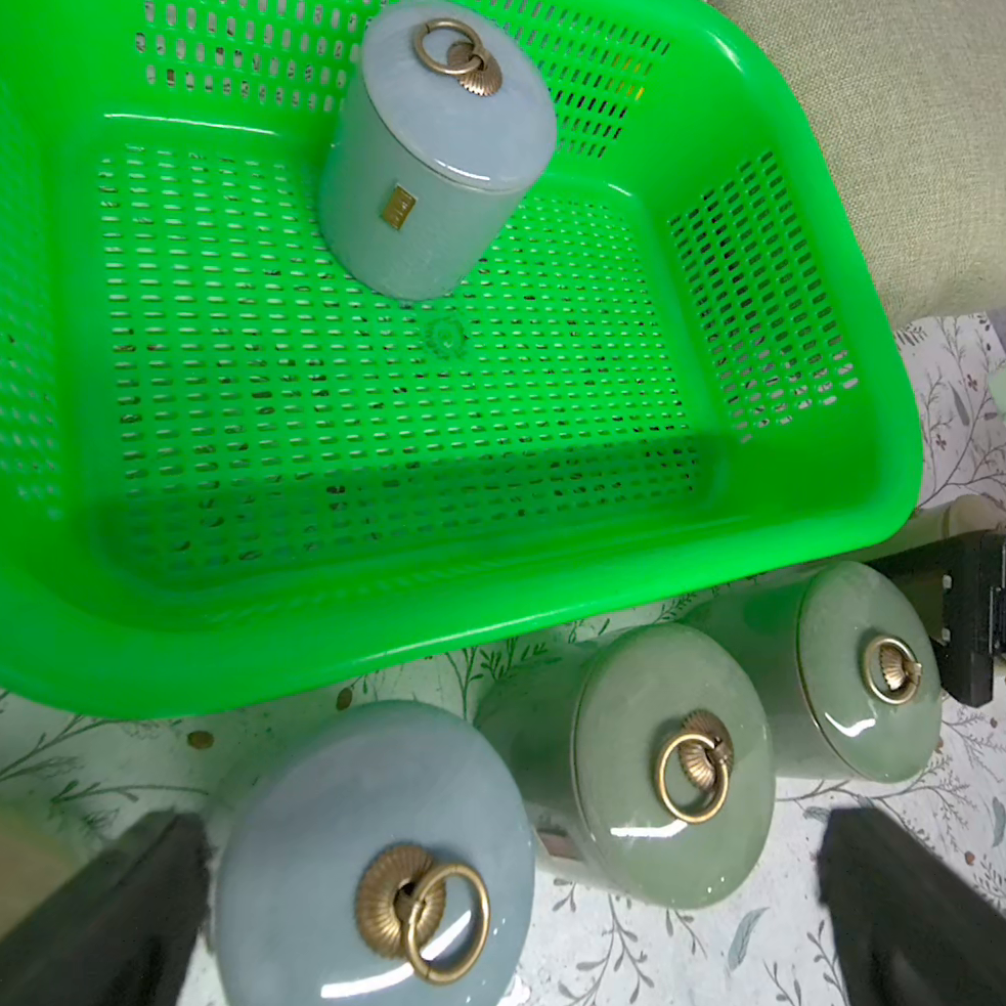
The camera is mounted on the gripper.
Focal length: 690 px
Q: Can you tell how far the basket is from the camera in mm? Reply in plain English.
A: About 168 mm.
Q: The tea canister at (x=436, y=157): how wide in mm? Reply in plain English.
A: I'd put it at 78 mm.
Q: Distance from camera: which is greater, the blue-grey canister at (x=373, y=890) or the tea canister at (x=436, y=157)? Reply in plain English.
A: That's the tea canister.
Q: Estimate the distance that separates the tea canister at (x=436, y=157) and the blue-grey canister at (x=373, y=890). I need it in mm. Reply in plain English.
A: About 211 mm.
